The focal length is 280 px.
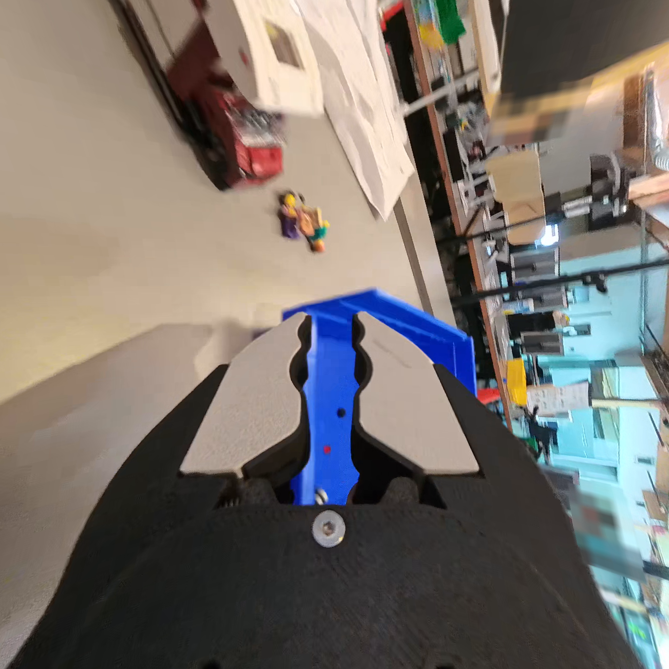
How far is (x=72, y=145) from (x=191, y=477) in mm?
190

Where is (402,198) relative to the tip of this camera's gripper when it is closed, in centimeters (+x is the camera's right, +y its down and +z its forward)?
(12.6, -24.1, 37.0)

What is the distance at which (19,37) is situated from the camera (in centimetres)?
13.6

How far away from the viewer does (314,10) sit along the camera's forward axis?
0.301m

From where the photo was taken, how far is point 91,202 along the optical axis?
0.152 metres

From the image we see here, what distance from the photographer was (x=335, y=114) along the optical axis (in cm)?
33.8

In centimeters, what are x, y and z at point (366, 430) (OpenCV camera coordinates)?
(0.8, 2.5, 7.2)

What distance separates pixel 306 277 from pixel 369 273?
13.3 cm

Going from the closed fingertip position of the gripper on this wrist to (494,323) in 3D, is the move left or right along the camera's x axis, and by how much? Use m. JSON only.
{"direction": "right", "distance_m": 1.095}

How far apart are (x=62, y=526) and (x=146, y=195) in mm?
182

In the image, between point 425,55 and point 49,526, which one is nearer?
point 49,526

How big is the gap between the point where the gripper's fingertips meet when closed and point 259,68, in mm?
140

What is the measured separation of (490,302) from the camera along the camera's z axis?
182.0 cm

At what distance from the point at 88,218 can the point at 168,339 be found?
75 millimetres

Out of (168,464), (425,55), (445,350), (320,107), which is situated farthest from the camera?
(425,55)

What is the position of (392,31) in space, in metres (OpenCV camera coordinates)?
(0.289, -1.497, 1.389)

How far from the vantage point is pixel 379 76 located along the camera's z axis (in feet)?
1.462

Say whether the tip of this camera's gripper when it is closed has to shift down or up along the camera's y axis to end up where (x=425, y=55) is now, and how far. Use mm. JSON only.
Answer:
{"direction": "up", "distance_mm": 1283}

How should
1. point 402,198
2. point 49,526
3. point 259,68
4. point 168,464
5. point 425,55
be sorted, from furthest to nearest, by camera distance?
point 425,55 > point 402,198 > point 259,68 > point 49,526 > point 168,464

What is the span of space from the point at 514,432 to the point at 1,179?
2825 mm

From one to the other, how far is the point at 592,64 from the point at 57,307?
66.7cm

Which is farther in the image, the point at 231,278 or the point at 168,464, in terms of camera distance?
the point at 231,278

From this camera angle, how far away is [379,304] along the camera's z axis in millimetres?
206

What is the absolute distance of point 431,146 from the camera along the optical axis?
1.488 metres

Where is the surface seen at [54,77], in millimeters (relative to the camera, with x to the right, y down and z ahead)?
(-144, -132, 145)

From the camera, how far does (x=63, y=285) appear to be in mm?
140

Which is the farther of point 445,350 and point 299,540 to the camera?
point 445,350
